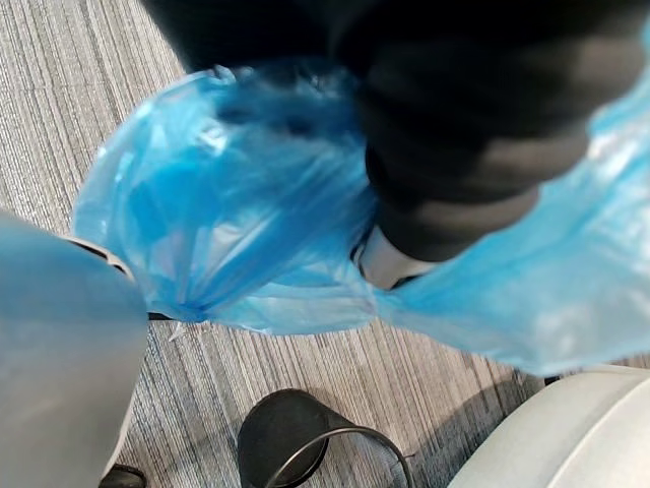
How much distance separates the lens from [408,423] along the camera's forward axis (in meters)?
0.712

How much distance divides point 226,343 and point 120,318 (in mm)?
457

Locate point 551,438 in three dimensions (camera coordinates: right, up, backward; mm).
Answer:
(374, -316, -527)

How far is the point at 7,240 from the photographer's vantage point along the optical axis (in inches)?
4.02

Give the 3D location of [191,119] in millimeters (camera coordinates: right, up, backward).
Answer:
(-40, 38, -87)

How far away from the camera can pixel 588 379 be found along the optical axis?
0.655 meters

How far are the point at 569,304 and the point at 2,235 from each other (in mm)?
180

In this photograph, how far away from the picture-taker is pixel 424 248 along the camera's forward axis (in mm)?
77

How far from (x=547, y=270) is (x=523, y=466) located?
1.951 ft

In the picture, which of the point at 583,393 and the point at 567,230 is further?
the point at 583,393

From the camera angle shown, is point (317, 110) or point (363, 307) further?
point (363, 307)

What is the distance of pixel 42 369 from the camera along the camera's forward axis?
0.350 feet

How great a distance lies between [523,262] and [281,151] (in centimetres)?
7.7

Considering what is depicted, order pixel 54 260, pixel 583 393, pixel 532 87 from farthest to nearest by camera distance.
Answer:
1. pixel 583 393
2. pixel 54 260
3. pixel 532 87

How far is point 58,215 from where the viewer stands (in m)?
0.474

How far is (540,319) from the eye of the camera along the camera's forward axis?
0.092 m

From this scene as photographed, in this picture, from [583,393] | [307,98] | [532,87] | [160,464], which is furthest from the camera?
[583,393]

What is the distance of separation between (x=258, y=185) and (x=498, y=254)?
2.90 inches

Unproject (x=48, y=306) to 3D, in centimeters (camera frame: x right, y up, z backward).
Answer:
(-10.1, -1.9, -10.9)

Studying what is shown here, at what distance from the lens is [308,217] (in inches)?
3.75

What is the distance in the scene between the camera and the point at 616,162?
0.077 m

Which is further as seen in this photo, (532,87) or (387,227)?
(387,227)

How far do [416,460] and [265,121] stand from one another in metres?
0.833
